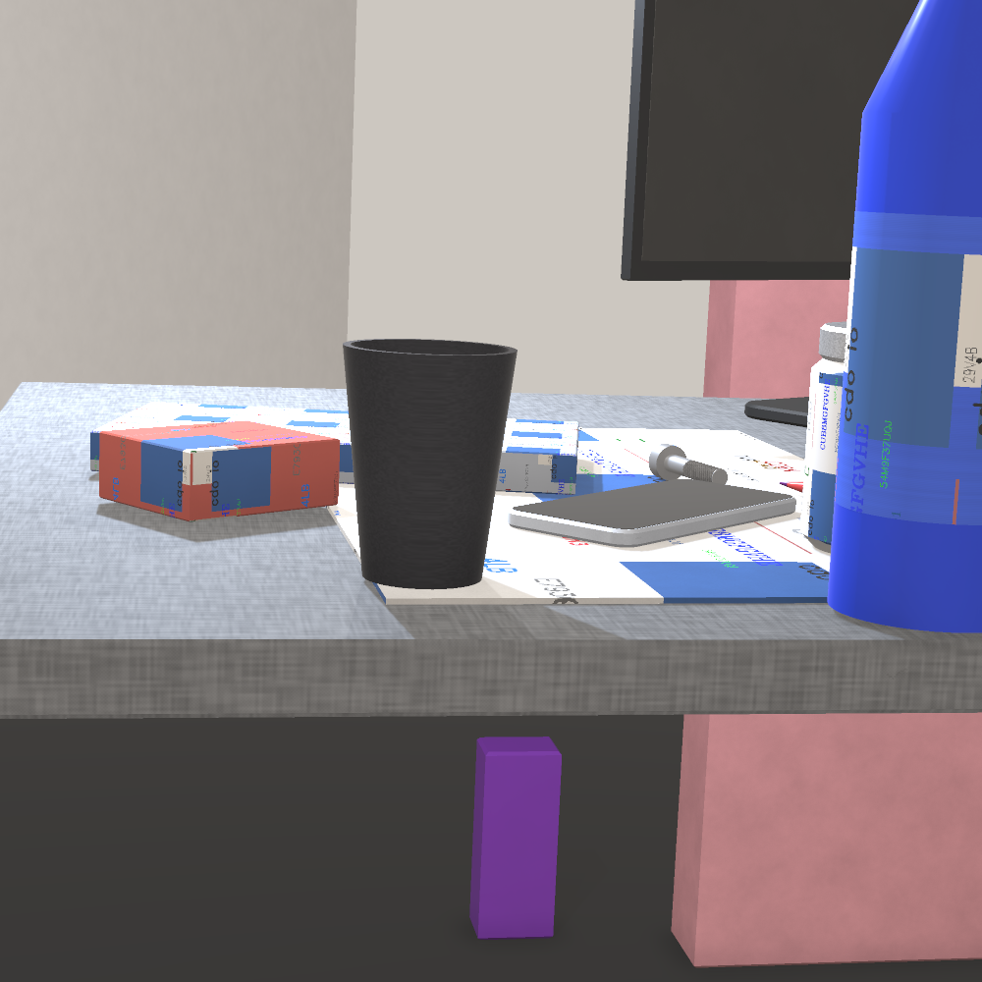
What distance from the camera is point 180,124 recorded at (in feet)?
15.941

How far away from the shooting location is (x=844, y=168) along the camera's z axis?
1241mm

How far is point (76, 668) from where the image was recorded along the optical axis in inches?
24.98

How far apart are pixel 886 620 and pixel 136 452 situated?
35.8 centimetres

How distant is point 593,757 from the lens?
123.10 inches

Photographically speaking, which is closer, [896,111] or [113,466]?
[896,111]

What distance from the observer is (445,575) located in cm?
72.3

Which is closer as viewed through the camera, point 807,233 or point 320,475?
point 320,475

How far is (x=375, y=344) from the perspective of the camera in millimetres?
752

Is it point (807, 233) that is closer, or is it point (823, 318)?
point (807, 233)

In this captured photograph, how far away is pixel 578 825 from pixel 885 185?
220.0 centimetres

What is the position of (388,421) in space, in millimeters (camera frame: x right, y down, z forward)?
(-39, -26, 708)

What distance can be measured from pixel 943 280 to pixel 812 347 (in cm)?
153.8

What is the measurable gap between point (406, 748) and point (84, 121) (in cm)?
202.3

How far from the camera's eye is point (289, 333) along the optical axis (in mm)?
5559

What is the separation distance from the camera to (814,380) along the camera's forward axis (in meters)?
0.827

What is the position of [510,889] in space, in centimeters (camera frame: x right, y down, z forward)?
(2.4, 49.6, 234.9)
